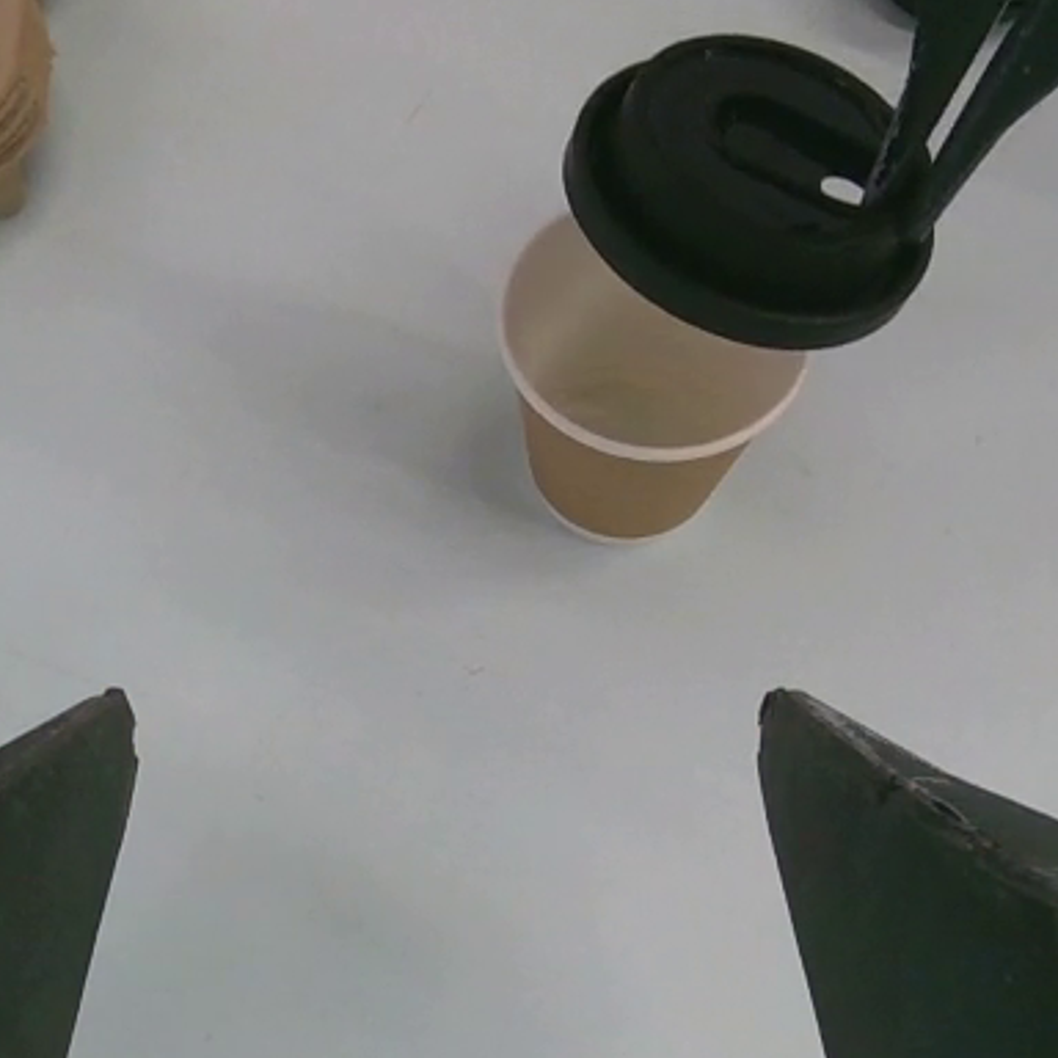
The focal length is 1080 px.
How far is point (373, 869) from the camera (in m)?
0.335
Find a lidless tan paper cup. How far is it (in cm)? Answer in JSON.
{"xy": [640, 403], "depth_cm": 38.3}
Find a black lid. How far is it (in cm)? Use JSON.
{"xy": [706, 150], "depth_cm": 23.9}
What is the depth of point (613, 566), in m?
0.369
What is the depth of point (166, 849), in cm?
33.9
